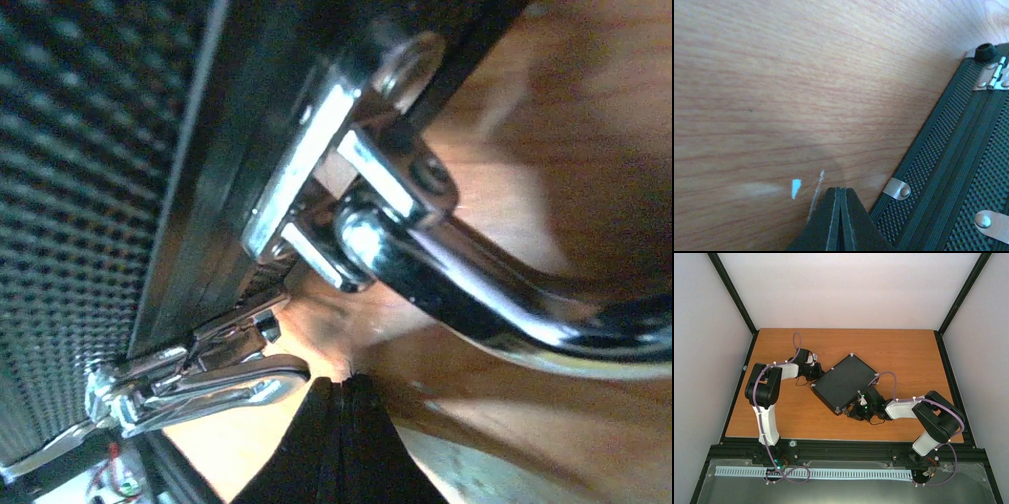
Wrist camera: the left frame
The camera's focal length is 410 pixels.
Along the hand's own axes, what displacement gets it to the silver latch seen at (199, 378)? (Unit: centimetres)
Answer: Should be 2.7 cm left, 1.6 cm up and 1.2 cm back.
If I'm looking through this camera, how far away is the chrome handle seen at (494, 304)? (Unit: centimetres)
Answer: Somewhere near 4.2 cm.
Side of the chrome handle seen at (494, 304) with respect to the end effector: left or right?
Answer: Right, no doubt.
